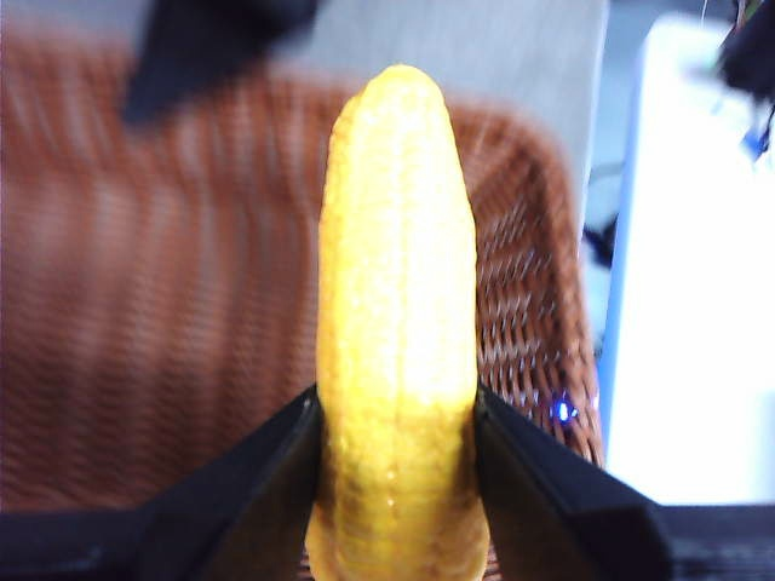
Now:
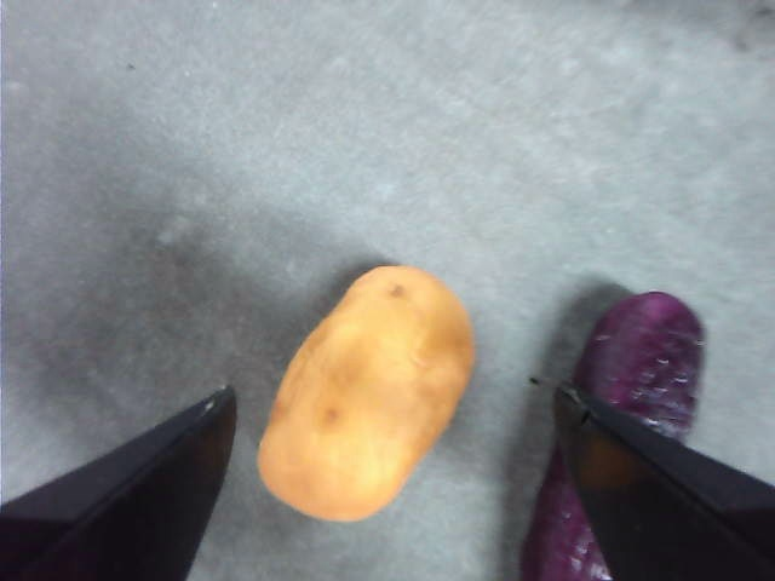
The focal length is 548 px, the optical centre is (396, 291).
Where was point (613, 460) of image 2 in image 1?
on the gripper
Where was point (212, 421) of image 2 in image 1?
on the gripper
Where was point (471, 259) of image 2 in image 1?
out of view
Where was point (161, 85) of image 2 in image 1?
out of view
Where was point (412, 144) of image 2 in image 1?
out of view
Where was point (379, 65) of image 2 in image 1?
out of view
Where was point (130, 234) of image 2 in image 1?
out of view
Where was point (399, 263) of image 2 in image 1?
out of view
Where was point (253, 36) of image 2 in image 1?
out of view
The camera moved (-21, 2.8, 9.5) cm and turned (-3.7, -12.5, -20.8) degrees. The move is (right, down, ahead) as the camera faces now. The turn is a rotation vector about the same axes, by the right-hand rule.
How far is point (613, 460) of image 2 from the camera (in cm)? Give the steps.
Same point in image 1: it moves with the camera, so can't triangulate
Depth by eye ≈ 10.4 cm
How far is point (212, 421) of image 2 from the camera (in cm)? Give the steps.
Same point in image 1: it moves with the camera, so can't triangulate
Depth by eye ≈ 11.4 cm
